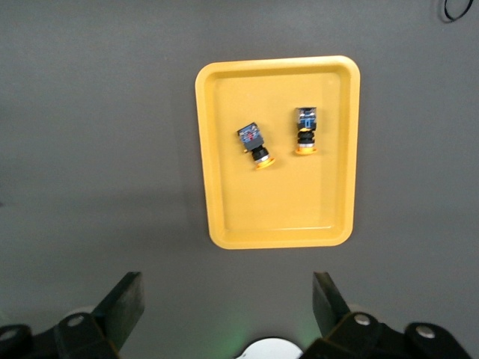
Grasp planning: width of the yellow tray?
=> 10.4 inches
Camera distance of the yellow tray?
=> 21.6 inches
